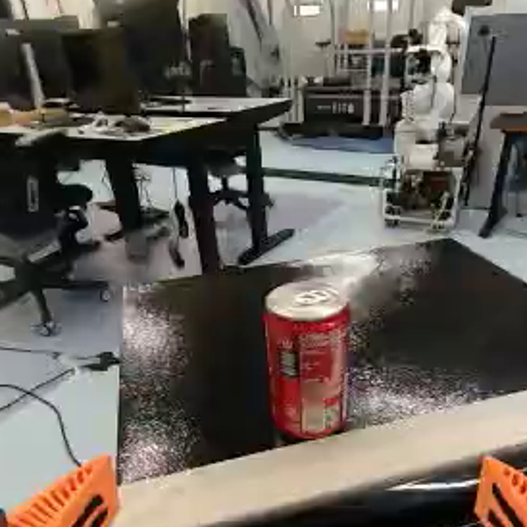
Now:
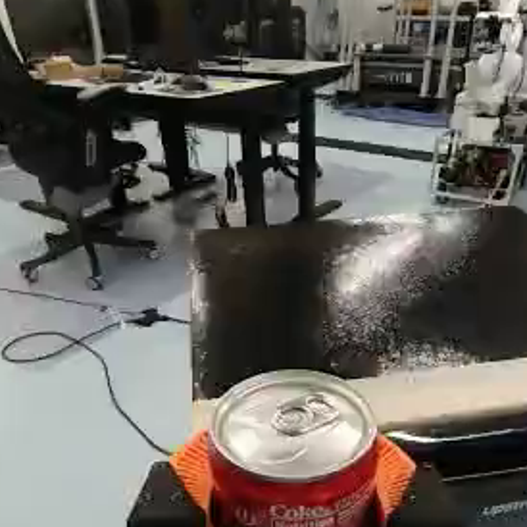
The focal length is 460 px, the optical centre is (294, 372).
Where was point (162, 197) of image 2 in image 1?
[114, 236]
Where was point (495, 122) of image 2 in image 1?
[434, 147]
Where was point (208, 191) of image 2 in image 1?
[160, 228]
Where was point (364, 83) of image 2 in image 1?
[308, 115]
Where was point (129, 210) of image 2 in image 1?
[80, 252]
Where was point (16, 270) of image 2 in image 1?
out of view
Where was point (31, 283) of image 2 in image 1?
out of view
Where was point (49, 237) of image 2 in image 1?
out of view
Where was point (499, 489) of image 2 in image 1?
out of view
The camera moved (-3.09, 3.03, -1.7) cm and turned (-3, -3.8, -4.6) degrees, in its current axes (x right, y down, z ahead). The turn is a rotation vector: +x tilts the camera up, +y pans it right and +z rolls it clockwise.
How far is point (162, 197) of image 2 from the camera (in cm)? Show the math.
Same point in image 1: (114, 236)
Lens distortion: small
Without the rotation = (114, 236) rotated by (3, 3.8, 4.6) degrees = (158, 200)
Parallax in x = 158 - 162 = -4 px, too small to triangulate
Estimated depth ≈ 309.8 cm
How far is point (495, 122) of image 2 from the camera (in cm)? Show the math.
Same point in image 1: (434, 147)
Lens distortion: small
Without the rotation = (434, 147) rotated by (3, 3.8, 4.6) degrees = (492, 124)
Parallax in x = 492 - 495 = -3 px, too small to triangulate
Estimated depth ≈ 266.0 cm
